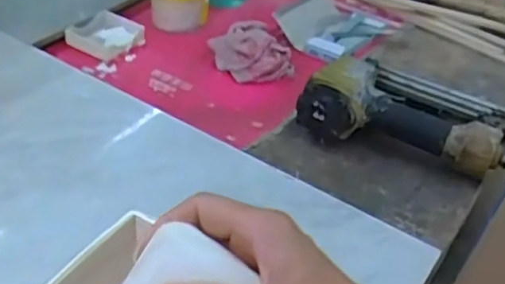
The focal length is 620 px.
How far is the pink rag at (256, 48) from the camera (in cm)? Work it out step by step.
Edge pixels: (211, 51), (291, 51)
Real span: about 9.8 cm
Apparent span = 291 - 211 = 80 px
Distance = focal length * real span / apparent span = 620 * 9.8 / 80 = 76.0 cm
